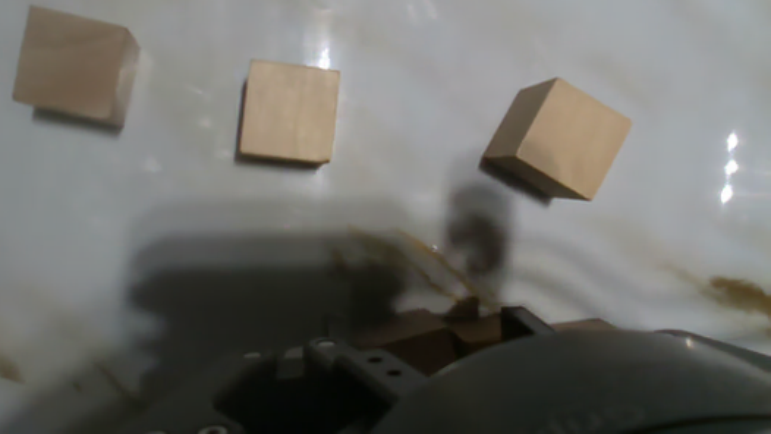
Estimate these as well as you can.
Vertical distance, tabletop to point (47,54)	3 cm.
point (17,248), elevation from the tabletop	0 cm.
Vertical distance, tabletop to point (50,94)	3 cm.
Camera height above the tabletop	24 cm.
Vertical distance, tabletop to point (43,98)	3 cm.
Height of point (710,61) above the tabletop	0 cm.
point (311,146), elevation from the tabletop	3 cm.
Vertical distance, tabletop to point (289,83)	3 cm.
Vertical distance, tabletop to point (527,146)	3 cm.
